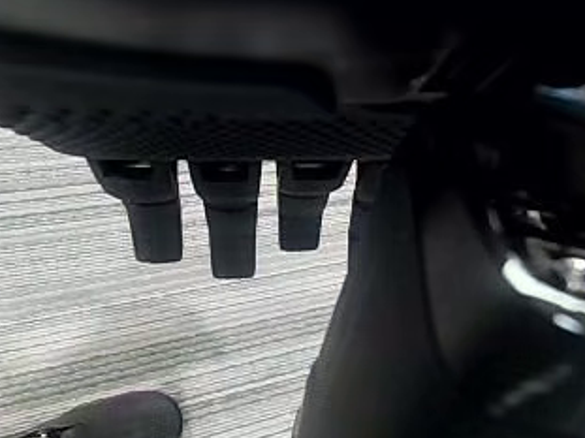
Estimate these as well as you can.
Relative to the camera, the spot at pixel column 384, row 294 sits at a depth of 0.07 meters.
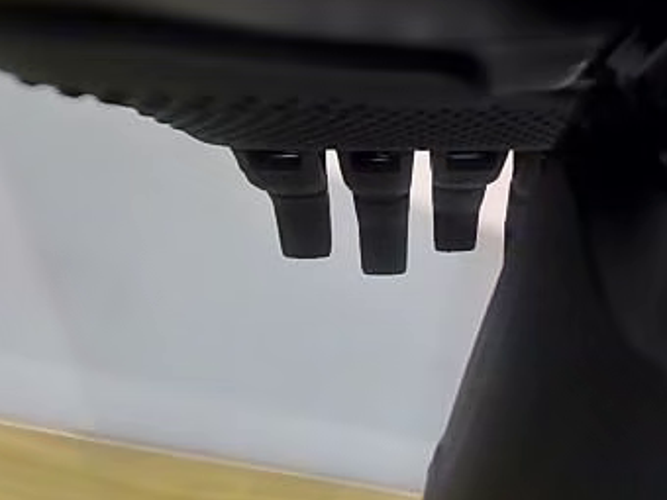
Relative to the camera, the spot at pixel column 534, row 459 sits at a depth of 0.07 meters.
